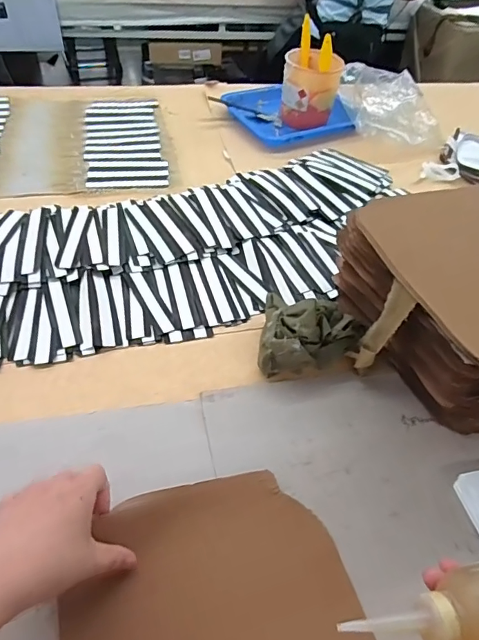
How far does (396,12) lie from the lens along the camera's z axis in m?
2.008

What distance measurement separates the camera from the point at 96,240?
0.678 metres

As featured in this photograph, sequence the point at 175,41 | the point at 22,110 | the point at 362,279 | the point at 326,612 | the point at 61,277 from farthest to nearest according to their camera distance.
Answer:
the point at 175,41 > the point at 22,110 > the point at 61,277 > the point at 362,279 > the point at 326,612

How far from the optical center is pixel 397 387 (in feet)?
1.819

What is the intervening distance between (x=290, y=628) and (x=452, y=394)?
0.863 ft

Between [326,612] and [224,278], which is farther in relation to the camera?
[224,278]

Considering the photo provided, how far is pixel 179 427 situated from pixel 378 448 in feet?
0.700

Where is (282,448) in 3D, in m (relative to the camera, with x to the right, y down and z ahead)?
(0.046, 0.136, 0.487)

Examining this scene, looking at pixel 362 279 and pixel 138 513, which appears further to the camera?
pixel 362 279

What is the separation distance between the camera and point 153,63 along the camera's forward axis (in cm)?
207.5

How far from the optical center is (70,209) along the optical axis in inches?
28.54

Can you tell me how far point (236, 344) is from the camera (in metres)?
0.577

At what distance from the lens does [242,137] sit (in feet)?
3.104

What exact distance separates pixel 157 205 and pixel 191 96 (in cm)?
44.3

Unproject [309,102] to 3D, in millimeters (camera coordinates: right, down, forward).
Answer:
(146, -451, 954)

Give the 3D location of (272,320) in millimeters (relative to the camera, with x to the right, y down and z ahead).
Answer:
(39, 0, 546)

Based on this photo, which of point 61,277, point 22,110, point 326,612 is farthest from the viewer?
point 22,110

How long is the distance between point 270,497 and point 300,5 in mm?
2050

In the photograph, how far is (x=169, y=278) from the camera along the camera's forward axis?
651 mm

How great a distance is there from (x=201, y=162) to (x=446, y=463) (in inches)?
26.06

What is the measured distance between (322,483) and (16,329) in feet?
1.326

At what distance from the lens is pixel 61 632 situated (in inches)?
14.02

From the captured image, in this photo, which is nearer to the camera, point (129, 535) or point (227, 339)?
point (129, 535)
